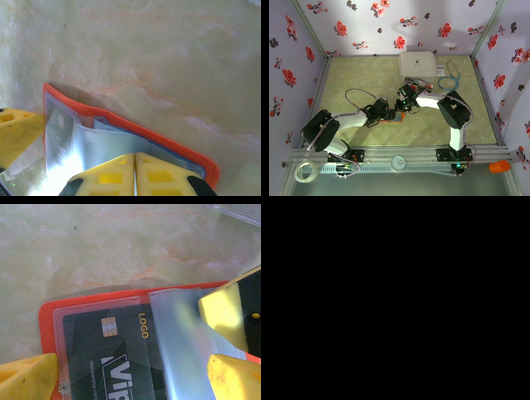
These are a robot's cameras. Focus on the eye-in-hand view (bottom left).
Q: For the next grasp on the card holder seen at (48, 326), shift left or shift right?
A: left
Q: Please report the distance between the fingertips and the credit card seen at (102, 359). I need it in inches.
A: 0.7in
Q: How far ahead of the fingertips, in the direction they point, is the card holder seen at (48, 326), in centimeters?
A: 0.7cm
